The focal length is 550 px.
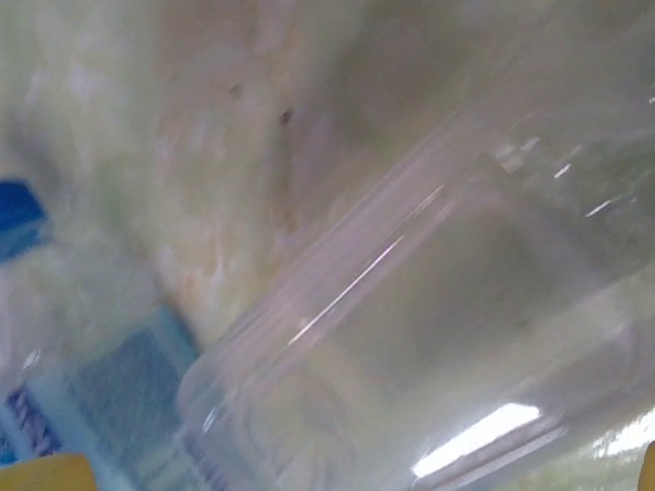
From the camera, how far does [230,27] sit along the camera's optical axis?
156 mm

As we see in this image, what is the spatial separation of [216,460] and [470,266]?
109mm

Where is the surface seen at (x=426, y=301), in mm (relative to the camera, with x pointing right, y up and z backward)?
(28, -16, -153)

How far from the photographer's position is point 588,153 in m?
0.120

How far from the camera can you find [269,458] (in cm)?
20.8

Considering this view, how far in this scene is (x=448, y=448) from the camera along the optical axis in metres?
0.165

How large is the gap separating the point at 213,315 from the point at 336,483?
0.075 metres

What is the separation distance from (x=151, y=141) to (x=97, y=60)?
0.032m

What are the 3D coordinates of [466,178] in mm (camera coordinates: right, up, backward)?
(35, 17, -136)

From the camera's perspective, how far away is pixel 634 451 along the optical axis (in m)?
0.136

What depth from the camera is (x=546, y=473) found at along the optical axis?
15.1 cm

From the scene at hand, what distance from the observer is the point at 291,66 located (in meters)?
0.150

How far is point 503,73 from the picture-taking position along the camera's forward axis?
124 mm

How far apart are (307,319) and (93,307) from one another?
70 mm

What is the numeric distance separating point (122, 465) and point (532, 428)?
12.1 cm

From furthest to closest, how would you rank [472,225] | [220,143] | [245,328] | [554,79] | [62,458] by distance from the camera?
[245,328] > [220,143] > [472,225] > [554,79] > [62,458]

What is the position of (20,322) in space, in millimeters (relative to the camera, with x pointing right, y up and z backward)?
(-94, -24, -170)

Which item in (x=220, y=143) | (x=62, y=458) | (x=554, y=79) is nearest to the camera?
(x=62, y=458)

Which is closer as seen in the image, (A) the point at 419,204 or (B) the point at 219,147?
(A) the point at 419,204

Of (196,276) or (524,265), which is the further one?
(196,276)

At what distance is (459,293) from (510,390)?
32 millimetres

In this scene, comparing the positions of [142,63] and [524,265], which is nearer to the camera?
[524,265]

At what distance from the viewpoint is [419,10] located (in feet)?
0.423
